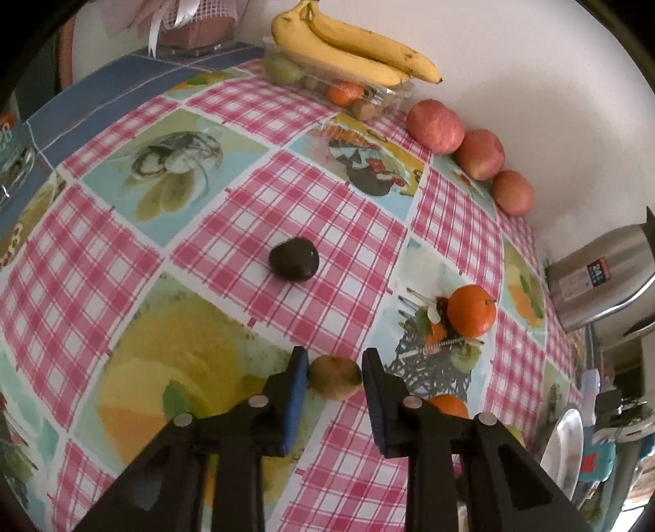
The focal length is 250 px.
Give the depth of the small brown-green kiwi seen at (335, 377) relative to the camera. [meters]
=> 0.114 m
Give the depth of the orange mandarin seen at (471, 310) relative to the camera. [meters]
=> 0.155 m
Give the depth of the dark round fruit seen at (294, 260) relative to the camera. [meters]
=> 0.130 m
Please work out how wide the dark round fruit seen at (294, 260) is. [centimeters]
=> 2.7 cm
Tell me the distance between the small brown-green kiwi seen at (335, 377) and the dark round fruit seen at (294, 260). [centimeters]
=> 6.2 cm
